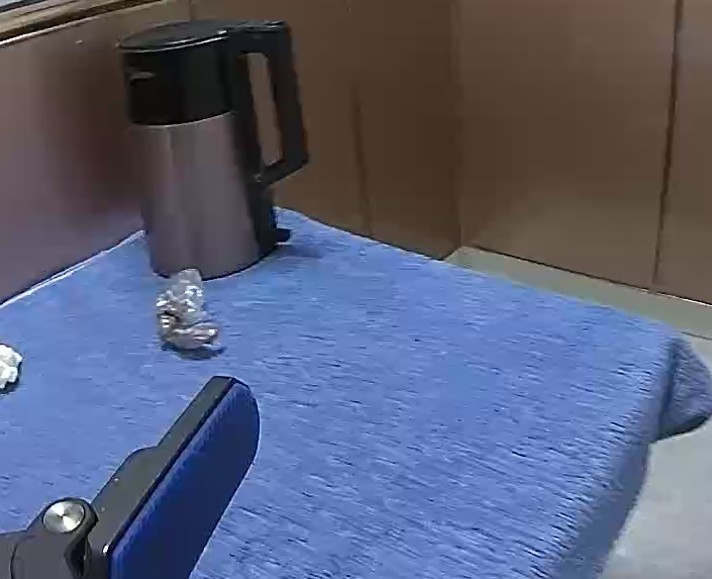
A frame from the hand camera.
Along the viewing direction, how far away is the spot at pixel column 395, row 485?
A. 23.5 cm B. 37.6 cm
B.
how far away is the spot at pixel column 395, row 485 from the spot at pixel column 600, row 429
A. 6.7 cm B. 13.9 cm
B.
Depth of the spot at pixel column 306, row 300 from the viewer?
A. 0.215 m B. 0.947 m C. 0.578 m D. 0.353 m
C.
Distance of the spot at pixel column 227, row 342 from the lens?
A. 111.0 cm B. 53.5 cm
B.
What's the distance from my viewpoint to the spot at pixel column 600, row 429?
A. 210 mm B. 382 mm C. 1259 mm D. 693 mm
B.
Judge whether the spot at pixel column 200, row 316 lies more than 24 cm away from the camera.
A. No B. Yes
B.
